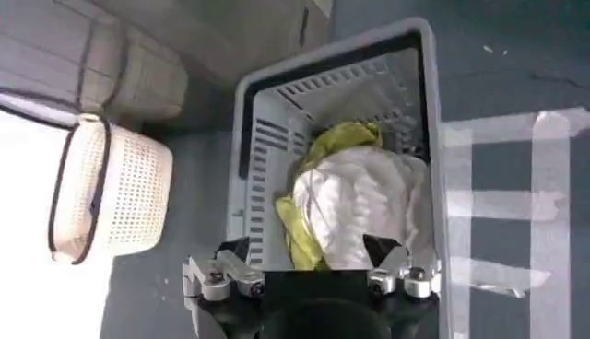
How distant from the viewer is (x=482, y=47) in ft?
1.38

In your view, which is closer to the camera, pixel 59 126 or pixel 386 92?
pixel 386 92

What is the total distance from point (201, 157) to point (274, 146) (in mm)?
362

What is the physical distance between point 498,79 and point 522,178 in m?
0.14

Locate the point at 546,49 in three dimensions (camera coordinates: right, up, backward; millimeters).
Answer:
(311, 155, -376)

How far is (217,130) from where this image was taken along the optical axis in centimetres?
73.6

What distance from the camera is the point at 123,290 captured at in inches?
33.38

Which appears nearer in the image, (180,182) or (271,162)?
(271,162)

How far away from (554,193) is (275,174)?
1.131 feet

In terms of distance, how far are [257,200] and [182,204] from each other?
40.7 cm

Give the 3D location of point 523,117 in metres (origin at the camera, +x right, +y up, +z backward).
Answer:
(0.284, 0.070, -0.377)

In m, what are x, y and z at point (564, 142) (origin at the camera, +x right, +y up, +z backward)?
(0.311, 0.036, -0.349)

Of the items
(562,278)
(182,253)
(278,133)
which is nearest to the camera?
(562,278)

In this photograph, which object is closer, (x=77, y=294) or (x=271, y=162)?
(x=271, y=162)

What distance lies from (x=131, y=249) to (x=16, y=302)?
38.9 cm

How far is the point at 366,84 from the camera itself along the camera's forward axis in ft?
1.24

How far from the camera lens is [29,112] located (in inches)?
28.02

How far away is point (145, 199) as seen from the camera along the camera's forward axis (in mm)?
729

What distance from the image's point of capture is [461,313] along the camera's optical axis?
37.7 centimetres

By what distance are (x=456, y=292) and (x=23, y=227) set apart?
1020 mm

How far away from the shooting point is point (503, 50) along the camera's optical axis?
0.40 meters

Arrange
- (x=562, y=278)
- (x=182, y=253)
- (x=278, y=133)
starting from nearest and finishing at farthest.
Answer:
(x=562, y=278)
(x=278, y=133)
(x=182, y=253)

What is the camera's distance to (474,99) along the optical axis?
0.41 metres
